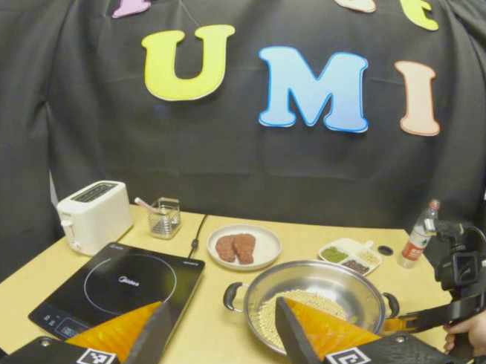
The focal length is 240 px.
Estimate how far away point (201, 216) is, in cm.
91.5
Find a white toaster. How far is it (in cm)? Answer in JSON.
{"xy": [94, 209], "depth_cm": 59.9}
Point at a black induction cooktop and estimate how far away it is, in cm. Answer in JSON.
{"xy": [130, 278], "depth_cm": 49.0}
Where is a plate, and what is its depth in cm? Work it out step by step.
Location: (265, 238)
Edges: (206, 247), (281, 247)
Apparent size = 281 - 206 = 75 px
True size ≈ 22.5 cm
Distance from the camera = focal length × true size / apparent size = 240 × 22.5 / 75 = 72.0 cm
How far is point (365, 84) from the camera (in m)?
0.644
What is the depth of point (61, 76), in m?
0.816
